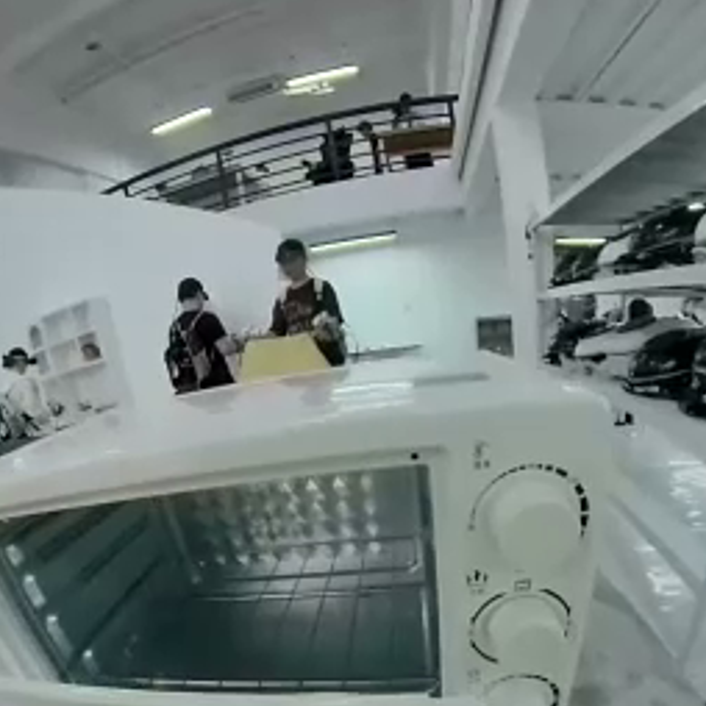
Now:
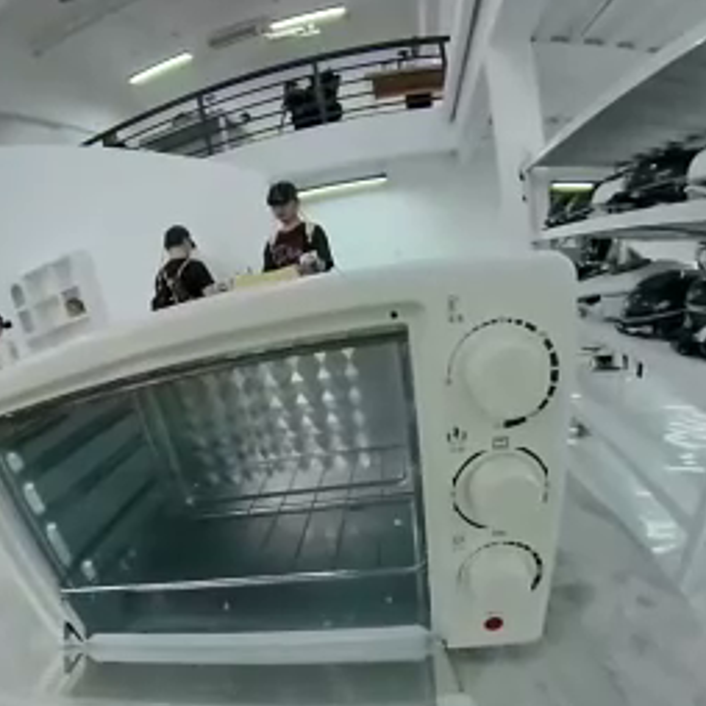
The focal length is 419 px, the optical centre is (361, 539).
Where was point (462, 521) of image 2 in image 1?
[478, 656]
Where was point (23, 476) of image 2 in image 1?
[23, 569]
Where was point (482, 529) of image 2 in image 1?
[498, 664]
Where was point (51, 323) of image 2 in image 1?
[66, 366]
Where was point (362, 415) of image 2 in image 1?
[375, 509]
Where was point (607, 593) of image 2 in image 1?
[622, 696]
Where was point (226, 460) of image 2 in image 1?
[234, 541]
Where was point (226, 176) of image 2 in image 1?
[240, 230]
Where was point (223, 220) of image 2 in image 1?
[235, 274]
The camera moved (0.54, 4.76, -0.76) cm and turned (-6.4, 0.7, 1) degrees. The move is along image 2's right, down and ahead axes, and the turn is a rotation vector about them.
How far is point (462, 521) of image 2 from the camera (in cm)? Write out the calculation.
Same point in image 1: (478, 656)
Lens distortion: small
Without the rotation = (478, 656) rotated by (6.4, -0.7, -1) degrees = (471, 605)
Parallax in y = 605 − 521 = 84 px
Pixels from centre = 605 − 539 = 66 px
Depth = (focal length × move down − pixels from centre × move ahead) / parallax = (419 × 4.76 − 66 × (-0.76)) / 84 = (1994.44 − (-50.16)) / 84 = 2044.6 / 84 = 24.3 cm
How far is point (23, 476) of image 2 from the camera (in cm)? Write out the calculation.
Same point in image 1: (23, 569)
Lens distortion: too large to triangulate
Estimated depth ≈ 28.4 cm
